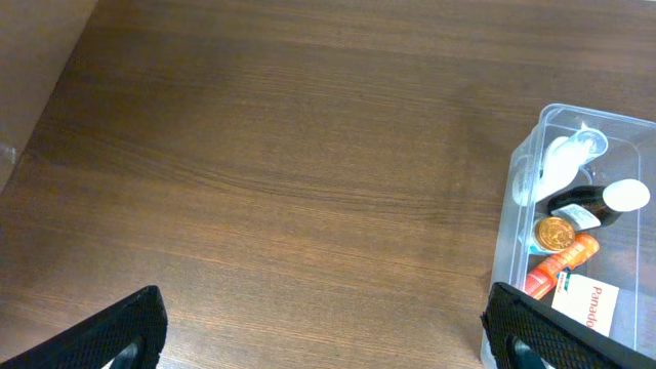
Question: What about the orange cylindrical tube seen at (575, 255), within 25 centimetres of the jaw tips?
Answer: No.

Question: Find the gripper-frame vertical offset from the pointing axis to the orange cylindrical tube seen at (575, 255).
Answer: 17.4 centimetres down.

